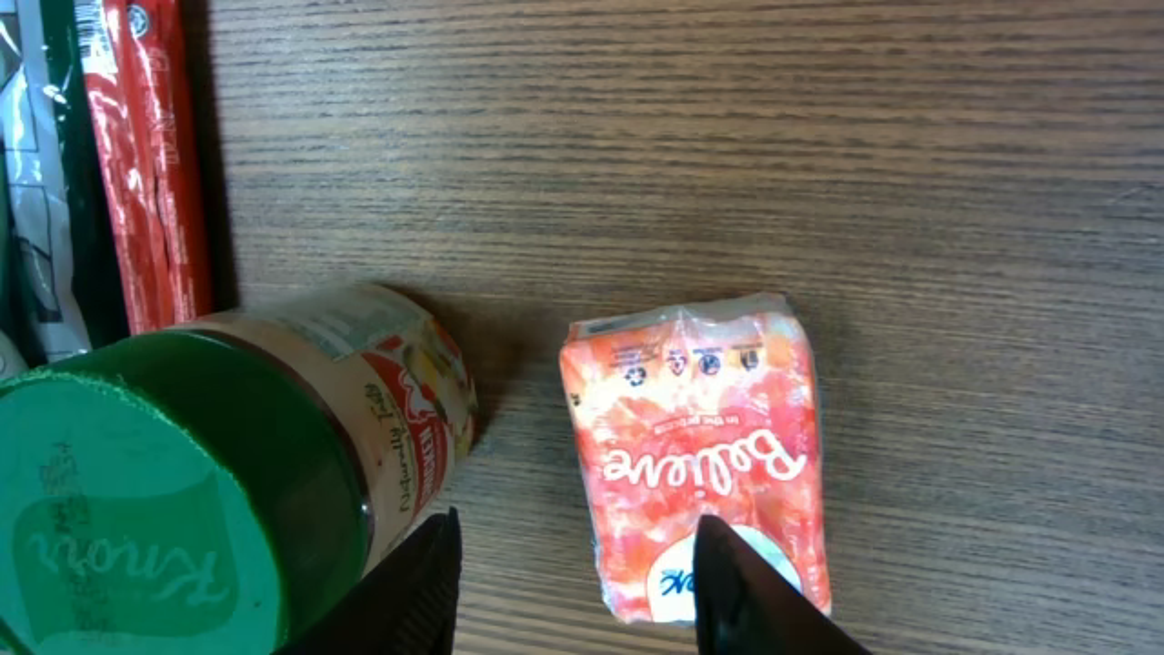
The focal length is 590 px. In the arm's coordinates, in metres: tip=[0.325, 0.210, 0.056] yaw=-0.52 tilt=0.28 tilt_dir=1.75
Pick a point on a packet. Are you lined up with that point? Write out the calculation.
Packet: pixel (688, 375)
Spot straight below the gripper: (607, 446)
Offset right in the picture ~ 0.017 m
Offset up in the picture ~ 0.017 m
Picture right, in the arm's axes = (cos(yaw), sin(yaw)) = (cos(-0.52), sin(-0.52)) = (0.868, -0.497)
Picture up, in the arm's axes = (-sin(yaw), cos(yaw)) = (0.497, 0.868)
Move = offset right * picture right + offset up * picture up = 0.017 * (0.868, -0.497) + 0.017 * (0.497, 0.868) = (0.023, 0.006) m
New position = tip + move = (0.325, 0.210) + (0.023, 0.006) = (0.348, 0.216) m
Distance to move = sqrt(0.023**2 + 0.006**2) = 0.024 m
Lined up (within 0.02 m)? 0.024 >= 0.02, so no
